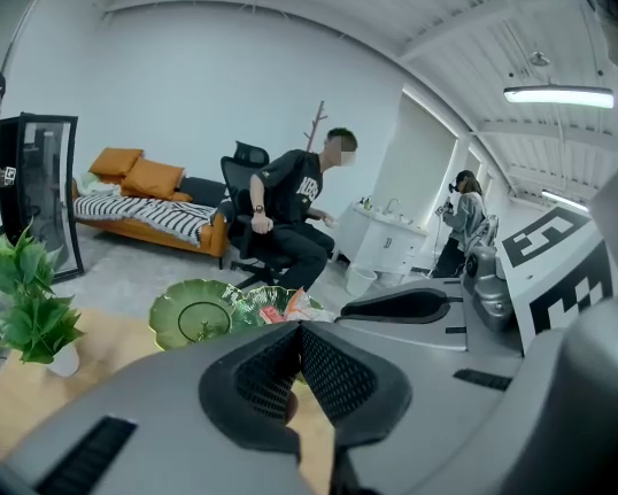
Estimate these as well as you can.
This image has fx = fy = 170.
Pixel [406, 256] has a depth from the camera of 2.08 meters.
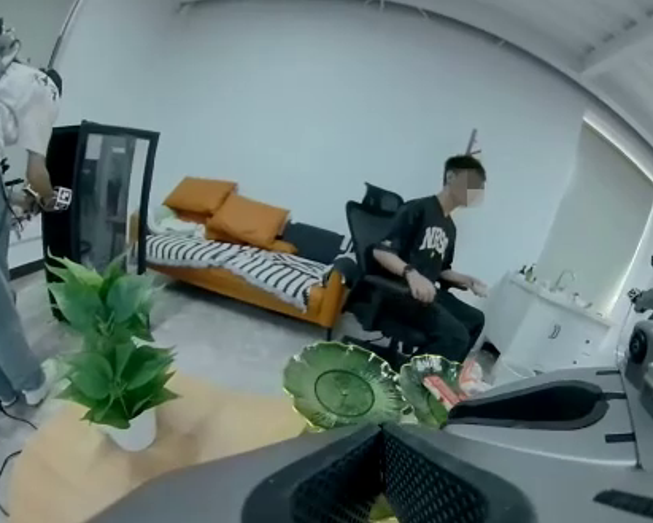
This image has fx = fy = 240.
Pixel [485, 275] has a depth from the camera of 1.78 meters.
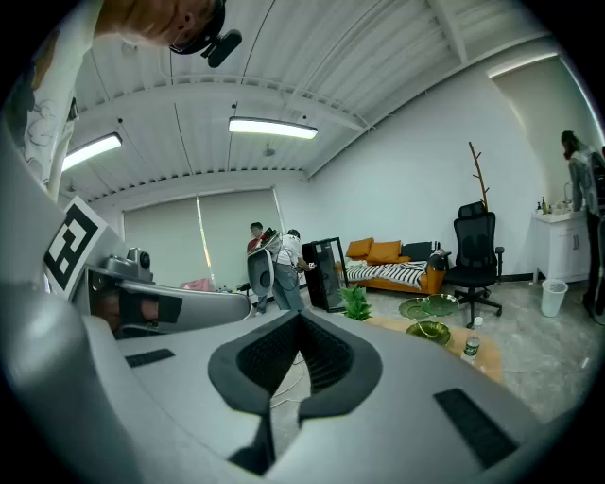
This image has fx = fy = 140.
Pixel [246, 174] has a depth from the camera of 2.97 meters.
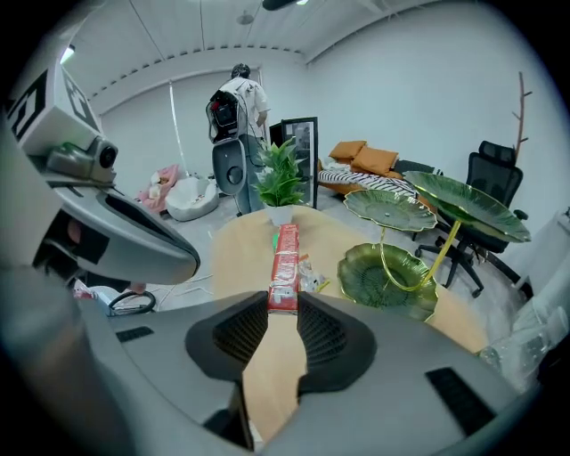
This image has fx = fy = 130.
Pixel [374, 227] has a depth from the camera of 1.24 meters.
